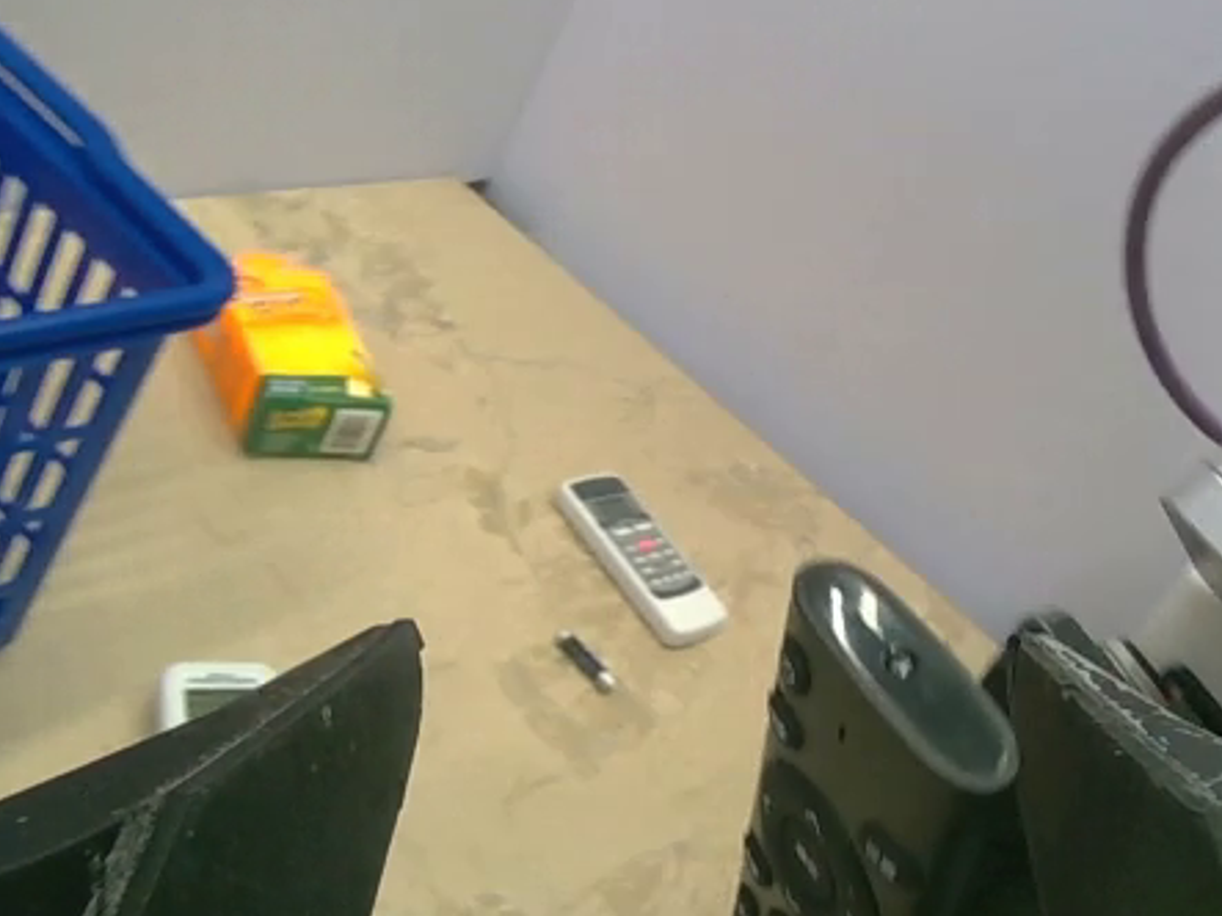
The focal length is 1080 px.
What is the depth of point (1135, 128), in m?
0.752
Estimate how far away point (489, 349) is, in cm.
78.8
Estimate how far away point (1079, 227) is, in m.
0.788
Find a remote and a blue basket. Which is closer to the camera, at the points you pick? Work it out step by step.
Remote: pixel (660, 586), depth ≈ 67.0 cm
Blue basket: pixel (37, 271), depth ≈ 38.1 cm
Compare the depths: 38.1 < 67.0
Answer: blue basket
